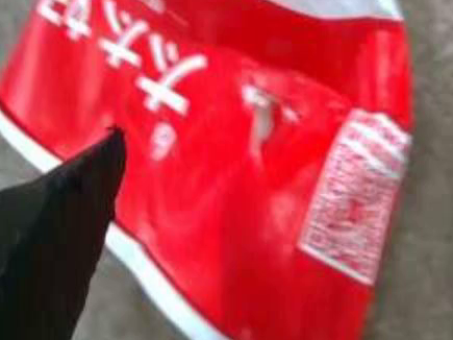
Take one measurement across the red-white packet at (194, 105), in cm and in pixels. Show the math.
Physical size: about 14.3 cm
Endpoints: (28, 17), (391, 211)
Size in the image = sqrt((391 - 28)^2 + (211 - 17)^2) = 412 px
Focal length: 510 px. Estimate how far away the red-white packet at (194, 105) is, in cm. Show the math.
Distance = focal length * physical size / size in the image = 510 * 14.3 / 412 = 17.7 cm
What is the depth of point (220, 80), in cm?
17.2
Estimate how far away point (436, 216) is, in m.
0.173
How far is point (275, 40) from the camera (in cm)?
15.9
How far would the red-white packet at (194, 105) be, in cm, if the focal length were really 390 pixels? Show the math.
Distance = focal length * physical size / size in the image = 390 * 14.3 / 412 = 13.5 cm
